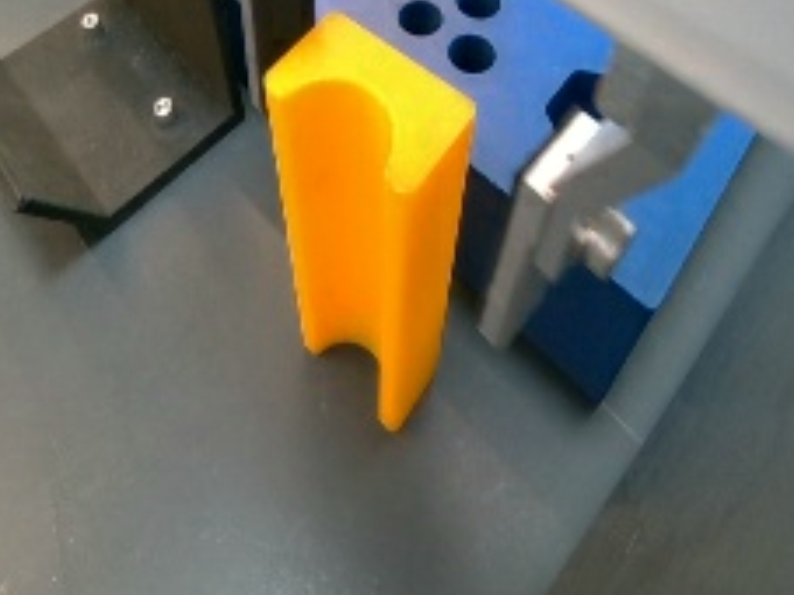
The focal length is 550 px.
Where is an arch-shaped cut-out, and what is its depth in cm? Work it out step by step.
Location: (372, 145)
Endpoints: (286, 210), (452, 235)
Size in pixels = sqrt((452 - 286)^2 + (235 - 210)^2) = 168 px
Real size ≈ 4.9 cm
Depth = focal length * real size / size in pixels = 550 * 4.9 / 168 = 16.0 cm
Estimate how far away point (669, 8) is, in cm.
6.4
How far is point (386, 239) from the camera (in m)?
0.135
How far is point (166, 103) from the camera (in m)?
0.267
